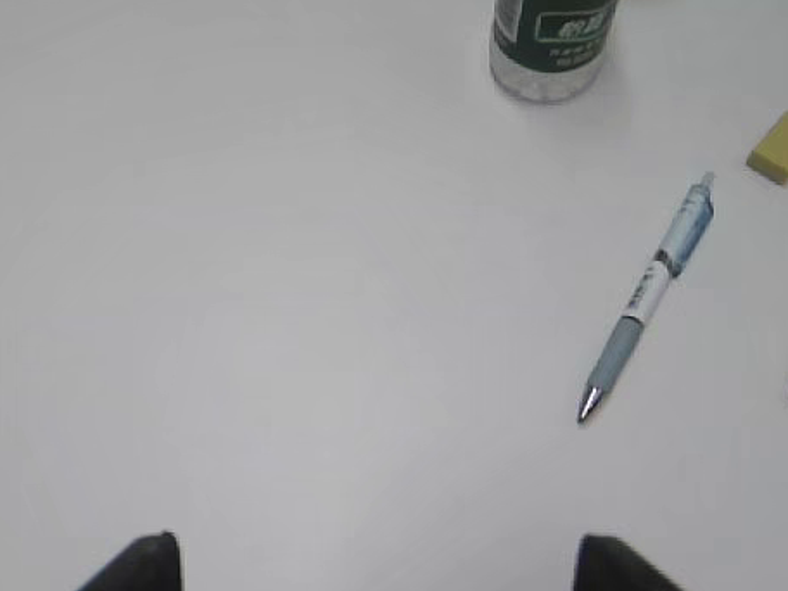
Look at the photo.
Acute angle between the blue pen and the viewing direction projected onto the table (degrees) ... 32°
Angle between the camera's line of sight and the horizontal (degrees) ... 62°
